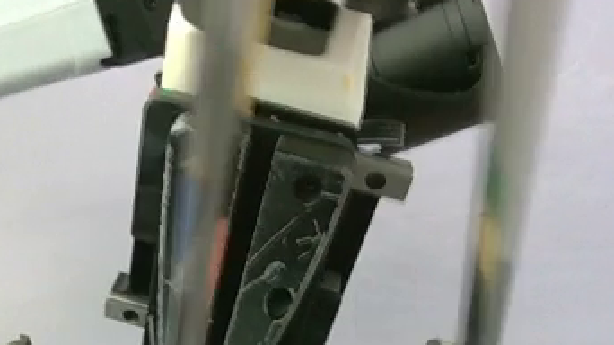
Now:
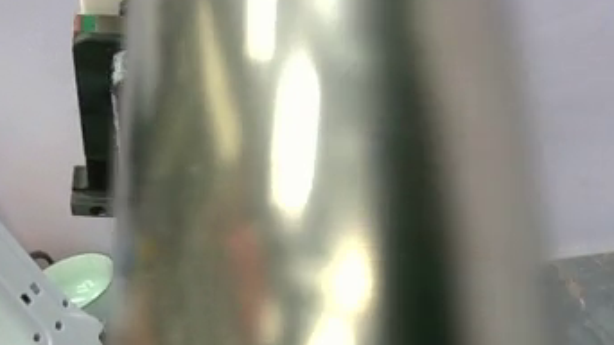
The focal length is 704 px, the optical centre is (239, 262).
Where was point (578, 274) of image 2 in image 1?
out of view
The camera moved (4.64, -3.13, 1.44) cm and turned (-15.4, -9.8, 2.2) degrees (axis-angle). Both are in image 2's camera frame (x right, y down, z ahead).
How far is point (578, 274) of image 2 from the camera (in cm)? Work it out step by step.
Match in image 1: out of view, so can't triangulate
Depth by eye ≈ 64.6 cm
